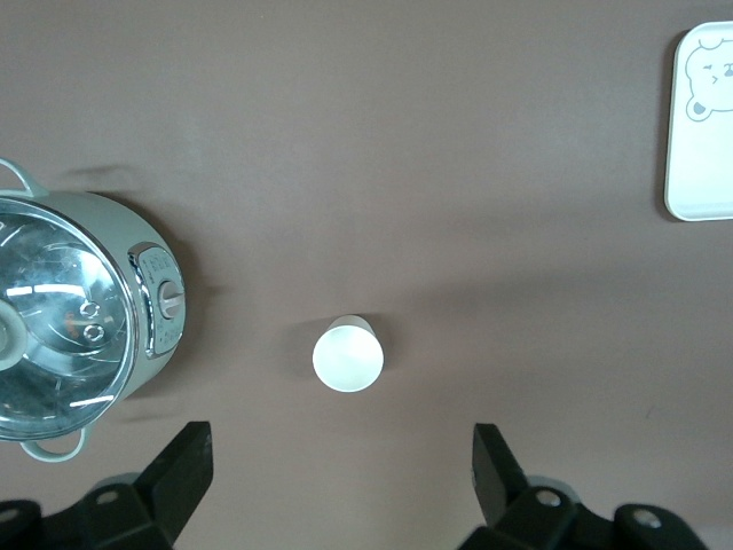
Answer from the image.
[request] Measure the spot at 560,143 to the spot at 577,485, straight line.
[a] 49.4 inches [b] 29.9 inches [c] 18.1 inches [d] 81.7 inches
[reply] c
[request] Order the spot at 577,485 and the spot at 596,61 by distance to the camera: which is closest?
[a] the spot at 577,485 [b] the spot at 596,61
[reply] b
[request] Tell me the distance between the camera and the spot at 296,117.
[a] 44.6 inches [b] 20.4 inches [c] 9.3 inches
[reply] b
[request] What's the camera's distance to the spot at 594,134?
[a] 20.7 inches [b] 5.4 inches [c] 10.6 inches [d] 2.7 inches
[reply] a
